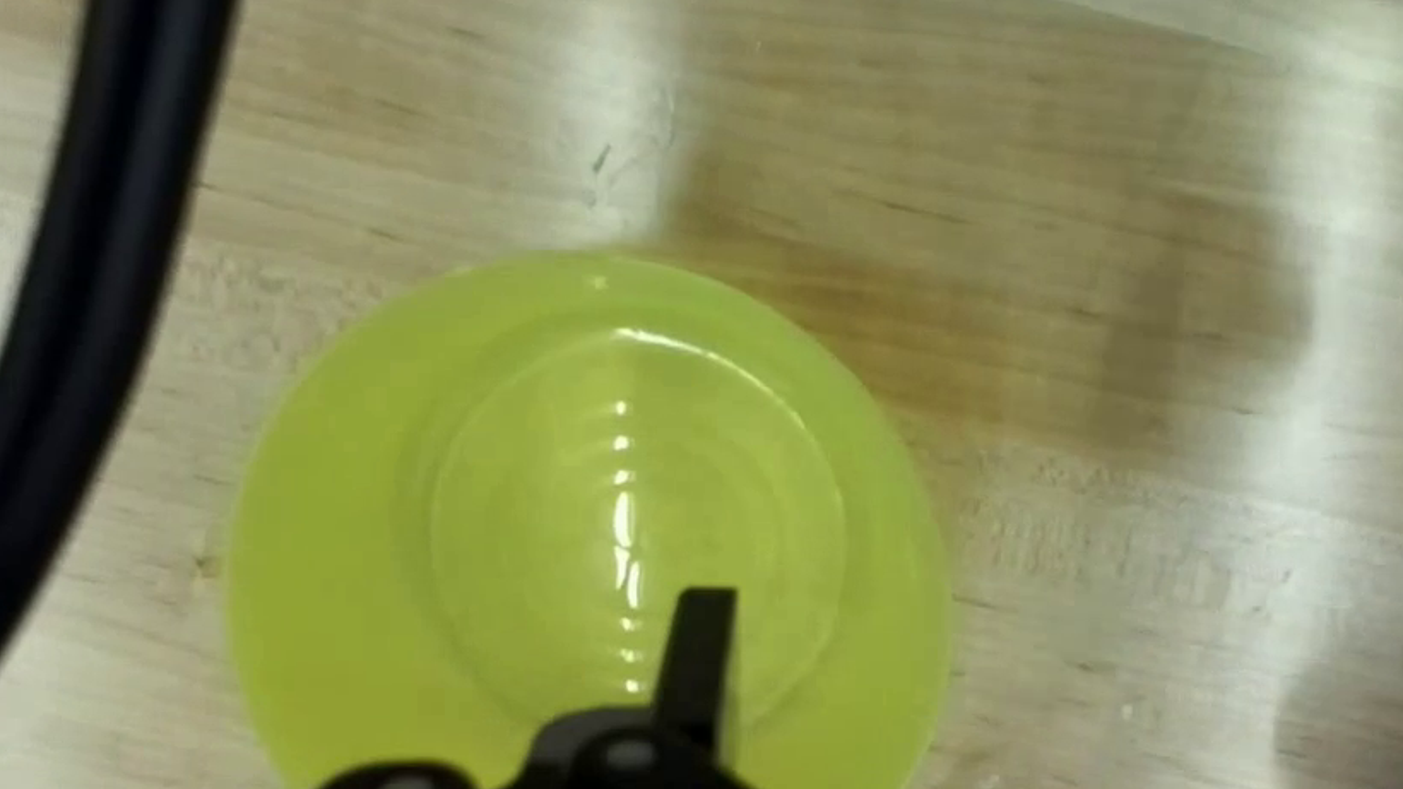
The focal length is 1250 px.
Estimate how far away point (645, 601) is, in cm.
25.0
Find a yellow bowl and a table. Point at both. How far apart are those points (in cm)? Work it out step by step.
Yellow bowl: at (580, 474), depth ≈ 24.4 cm
Table: at (1130, 545), depth ≈ 24.6 cm
Difference across the image ≈ 10.8 cm
Depth difference = 24.6 - 24.4 = 0.2 cm
Total distance = sqrt(difference across the image^2 + depth difference^2) = sqrt(10.8^2 + 0.2^2) = 10.8 cm
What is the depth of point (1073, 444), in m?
0.242
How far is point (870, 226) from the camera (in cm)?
23.3
